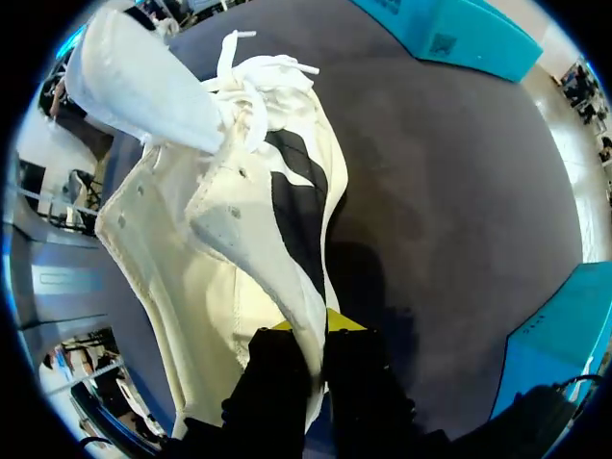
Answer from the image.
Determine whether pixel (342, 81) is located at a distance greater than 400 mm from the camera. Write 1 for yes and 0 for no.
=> 0
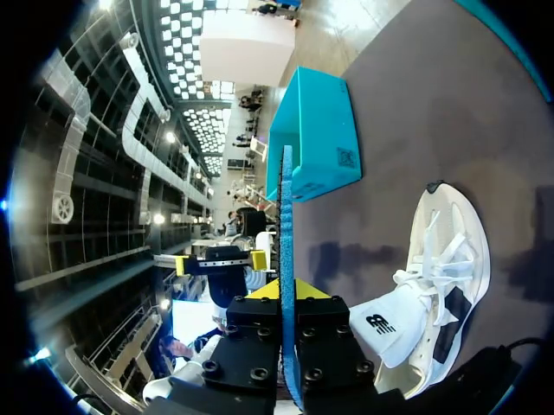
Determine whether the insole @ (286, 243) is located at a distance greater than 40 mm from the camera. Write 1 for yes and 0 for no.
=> 1
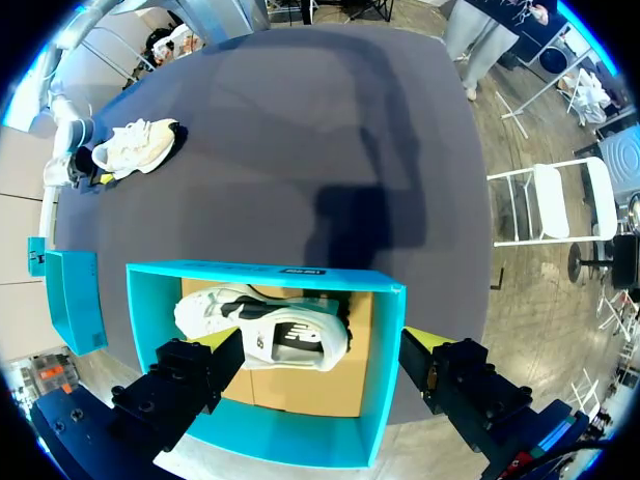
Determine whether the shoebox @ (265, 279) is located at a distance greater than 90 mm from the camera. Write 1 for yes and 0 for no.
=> 1
